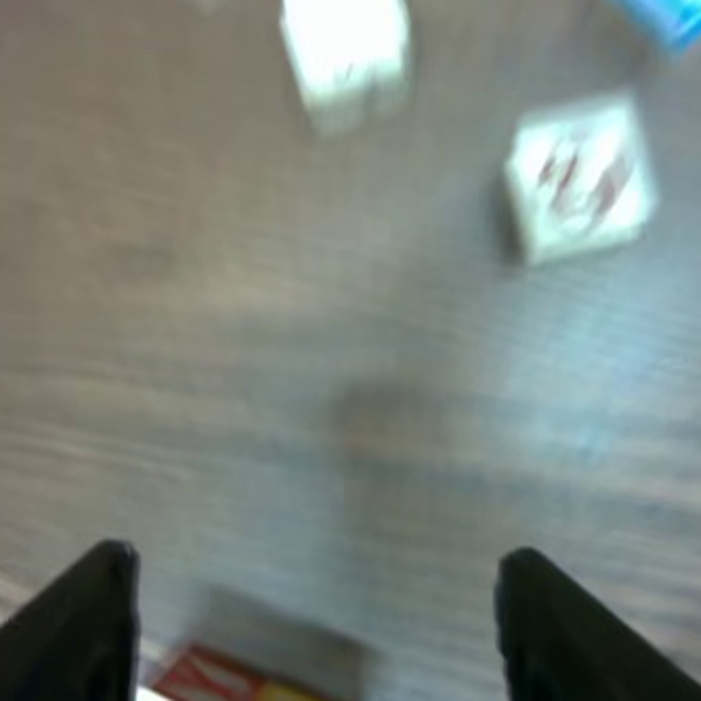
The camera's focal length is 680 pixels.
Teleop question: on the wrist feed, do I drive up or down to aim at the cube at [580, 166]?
up
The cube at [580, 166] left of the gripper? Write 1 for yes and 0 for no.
0
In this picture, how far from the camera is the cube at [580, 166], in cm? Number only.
17.8
